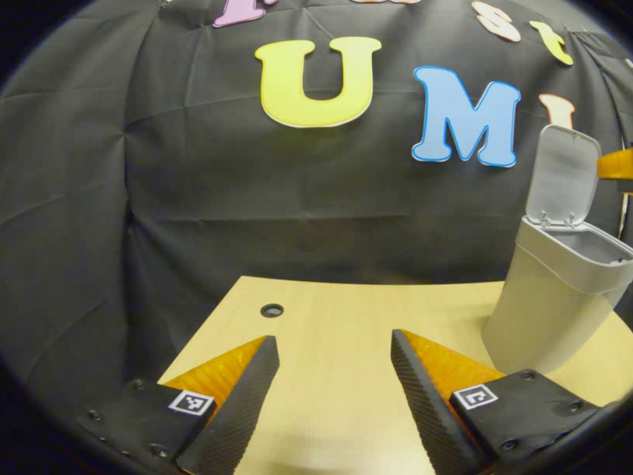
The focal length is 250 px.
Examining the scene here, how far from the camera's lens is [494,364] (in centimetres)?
35.8

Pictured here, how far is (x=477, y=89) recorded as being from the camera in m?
0.510

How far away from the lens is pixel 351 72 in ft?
1.801

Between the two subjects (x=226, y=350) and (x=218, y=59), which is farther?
(x=218, y=59)

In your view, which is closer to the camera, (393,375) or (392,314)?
(393,375)

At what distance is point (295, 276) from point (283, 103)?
60.0 cm

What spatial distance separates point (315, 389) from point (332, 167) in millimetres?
602

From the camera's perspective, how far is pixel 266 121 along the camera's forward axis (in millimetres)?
625

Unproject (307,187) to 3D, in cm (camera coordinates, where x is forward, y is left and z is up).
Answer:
(68.3, 2.5, 15.9)

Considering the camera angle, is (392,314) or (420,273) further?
(420,273)

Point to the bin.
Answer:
(553, 308)

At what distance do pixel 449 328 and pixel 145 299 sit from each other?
112.7 cm

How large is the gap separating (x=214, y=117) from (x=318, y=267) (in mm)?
619

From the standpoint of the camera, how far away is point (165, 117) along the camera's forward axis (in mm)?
635

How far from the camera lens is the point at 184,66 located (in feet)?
1.853

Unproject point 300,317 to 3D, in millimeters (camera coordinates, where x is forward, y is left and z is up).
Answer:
(575, 41, -220)

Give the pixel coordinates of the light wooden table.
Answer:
(331, 332)

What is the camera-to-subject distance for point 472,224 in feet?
2.187

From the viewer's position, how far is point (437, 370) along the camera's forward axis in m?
0.090
